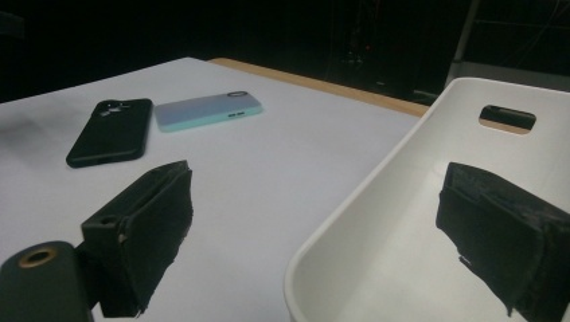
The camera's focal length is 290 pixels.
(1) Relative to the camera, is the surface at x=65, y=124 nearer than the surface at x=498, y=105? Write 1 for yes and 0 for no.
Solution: 0
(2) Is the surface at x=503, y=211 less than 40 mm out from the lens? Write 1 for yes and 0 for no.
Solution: 0
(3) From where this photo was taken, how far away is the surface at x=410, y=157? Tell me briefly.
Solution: 198 mm.
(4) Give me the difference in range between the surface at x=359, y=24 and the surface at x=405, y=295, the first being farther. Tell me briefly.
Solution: Looks like 1698 mm.
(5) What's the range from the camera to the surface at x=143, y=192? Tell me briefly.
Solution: Maybe 74 mm.
